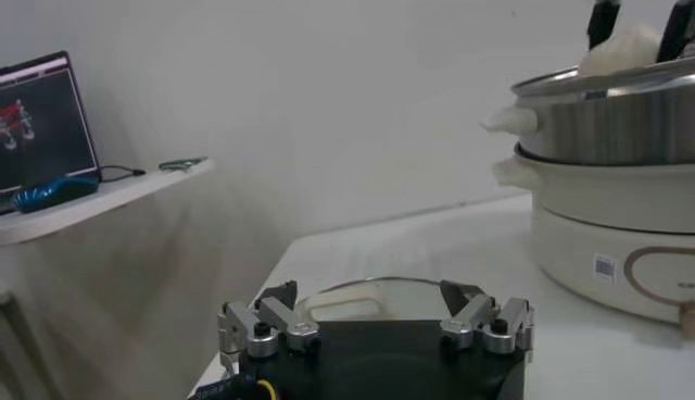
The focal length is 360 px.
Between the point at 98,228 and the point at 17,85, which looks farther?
the point at 98,228

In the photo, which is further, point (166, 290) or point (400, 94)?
point (166, 290)

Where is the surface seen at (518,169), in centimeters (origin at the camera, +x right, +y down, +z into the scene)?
(18.4, -4.0, 38.5)

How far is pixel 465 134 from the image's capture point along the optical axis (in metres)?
0.690

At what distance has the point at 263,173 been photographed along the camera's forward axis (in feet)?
2.541

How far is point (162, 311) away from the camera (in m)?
0.926

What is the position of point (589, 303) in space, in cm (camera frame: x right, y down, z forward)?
(24.5, 9.9, 36.1)

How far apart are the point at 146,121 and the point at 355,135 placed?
18.19 inches

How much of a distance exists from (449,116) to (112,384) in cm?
116.9

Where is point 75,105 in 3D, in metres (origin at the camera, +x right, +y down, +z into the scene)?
(-0.533, -0.195, 0.695)

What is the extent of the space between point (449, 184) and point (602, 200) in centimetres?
42.0

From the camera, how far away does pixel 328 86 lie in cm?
70.0

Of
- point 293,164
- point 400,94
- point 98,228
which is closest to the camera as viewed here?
point 400,94

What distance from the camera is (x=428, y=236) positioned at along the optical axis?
2.052ft

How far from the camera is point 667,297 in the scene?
0.290 meters

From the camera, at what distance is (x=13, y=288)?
976 millimetres

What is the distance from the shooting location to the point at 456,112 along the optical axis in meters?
0.680

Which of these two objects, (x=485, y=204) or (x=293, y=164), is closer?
(x=485, y=204)

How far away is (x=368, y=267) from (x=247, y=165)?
37.6cm

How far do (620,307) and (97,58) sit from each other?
3.204 feet

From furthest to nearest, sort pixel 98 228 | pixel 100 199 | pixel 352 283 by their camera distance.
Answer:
pixel 98 228 → pixel 352 283 → pixel 100 199

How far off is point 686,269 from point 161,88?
863 millimetres

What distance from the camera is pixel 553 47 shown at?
2.037 feet
